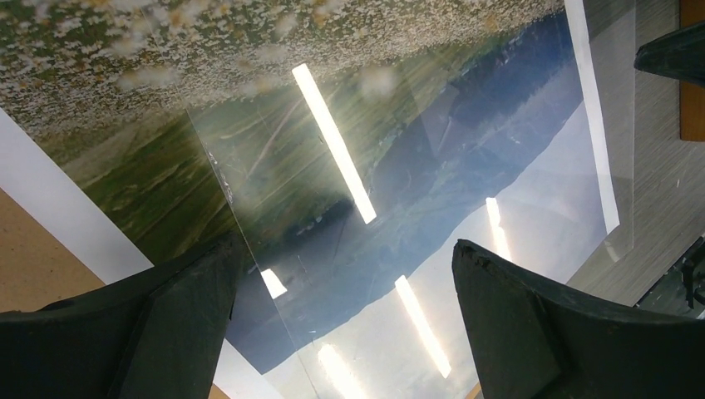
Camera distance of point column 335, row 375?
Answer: Around 0.199 m.
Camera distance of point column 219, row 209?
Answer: Around 0.151 m.
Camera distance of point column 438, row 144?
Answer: Around 0.197 m.
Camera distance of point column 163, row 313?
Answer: Around 0.089 m.
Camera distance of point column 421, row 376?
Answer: Around 0.231 m.
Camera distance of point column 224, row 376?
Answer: Around 0.168 m.
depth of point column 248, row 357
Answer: Around 0.172 m.
